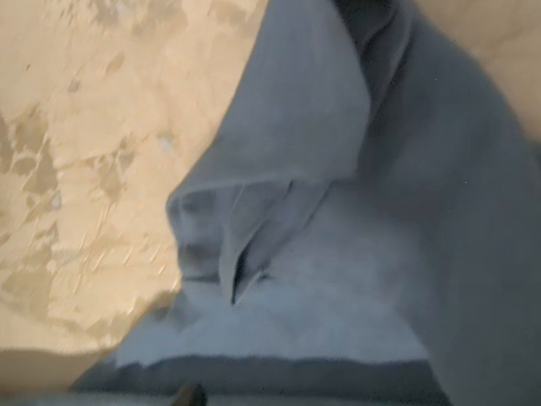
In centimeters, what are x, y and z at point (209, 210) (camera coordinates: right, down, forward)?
(-2.1, 0.2, 16.2)

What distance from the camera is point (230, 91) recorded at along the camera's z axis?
176 millimetres

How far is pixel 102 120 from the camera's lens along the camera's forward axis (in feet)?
0.716

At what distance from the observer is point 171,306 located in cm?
18.8

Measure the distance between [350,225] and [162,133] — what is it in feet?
0.328

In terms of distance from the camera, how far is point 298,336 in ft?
0.506

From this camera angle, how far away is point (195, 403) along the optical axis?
3.67 inches

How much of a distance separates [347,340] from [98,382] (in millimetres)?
123

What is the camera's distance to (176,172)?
0.628 feet

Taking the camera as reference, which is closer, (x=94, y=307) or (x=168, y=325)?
(x=168, y=325)

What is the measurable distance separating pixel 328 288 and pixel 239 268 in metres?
0.032

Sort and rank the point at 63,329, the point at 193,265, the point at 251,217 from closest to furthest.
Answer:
the point at 251,217, the point at 193,265, the point at 63,329

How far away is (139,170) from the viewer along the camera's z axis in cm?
20.4

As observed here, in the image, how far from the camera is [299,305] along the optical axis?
15.2 centimetres

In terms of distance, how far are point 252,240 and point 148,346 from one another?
0.236 feet

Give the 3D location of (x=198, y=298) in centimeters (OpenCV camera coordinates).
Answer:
(-2.6, 3.3, 17.2)

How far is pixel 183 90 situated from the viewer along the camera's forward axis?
0.190 m

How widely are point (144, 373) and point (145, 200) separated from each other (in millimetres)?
67

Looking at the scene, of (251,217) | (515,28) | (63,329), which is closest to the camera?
(515,28)

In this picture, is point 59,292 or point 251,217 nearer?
point 251,217

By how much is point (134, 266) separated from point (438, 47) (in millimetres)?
153

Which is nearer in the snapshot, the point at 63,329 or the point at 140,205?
the point at 140,205

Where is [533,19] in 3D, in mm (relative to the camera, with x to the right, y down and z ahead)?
(77, -50, 115)
